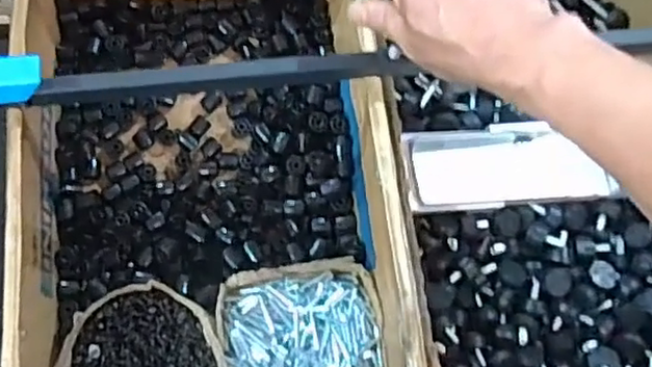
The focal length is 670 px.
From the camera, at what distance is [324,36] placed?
2.573 feet

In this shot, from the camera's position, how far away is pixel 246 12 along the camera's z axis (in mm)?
791

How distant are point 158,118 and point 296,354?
30.8 centimetres

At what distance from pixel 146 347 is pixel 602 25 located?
2.026 feet

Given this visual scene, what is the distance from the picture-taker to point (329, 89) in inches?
29.97

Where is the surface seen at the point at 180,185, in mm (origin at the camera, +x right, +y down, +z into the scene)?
(-168, 2, 748)

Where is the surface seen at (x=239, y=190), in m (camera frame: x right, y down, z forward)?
(-0.098, 0.008, 0.739)

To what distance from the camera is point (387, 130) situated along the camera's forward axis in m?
0.632

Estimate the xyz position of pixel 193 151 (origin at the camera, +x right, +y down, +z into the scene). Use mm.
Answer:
(-155, -38, 762)

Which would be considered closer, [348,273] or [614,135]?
[614,135]

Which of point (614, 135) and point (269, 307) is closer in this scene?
point (614, 135)

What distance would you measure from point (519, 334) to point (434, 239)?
0.405ft

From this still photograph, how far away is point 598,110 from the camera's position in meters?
0.411

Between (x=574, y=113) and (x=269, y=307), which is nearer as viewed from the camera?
(x=574, y=113)

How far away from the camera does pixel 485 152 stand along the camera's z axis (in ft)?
2.480

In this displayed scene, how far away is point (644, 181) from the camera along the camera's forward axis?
0.398 meters

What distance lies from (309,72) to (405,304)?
0.735 feet

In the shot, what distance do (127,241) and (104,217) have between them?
1.47 inches

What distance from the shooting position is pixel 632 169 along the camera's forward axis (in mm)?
401

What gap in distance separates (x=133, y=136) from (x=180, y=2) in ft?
0.588

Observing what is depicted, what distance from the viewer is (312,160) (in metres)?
0.743
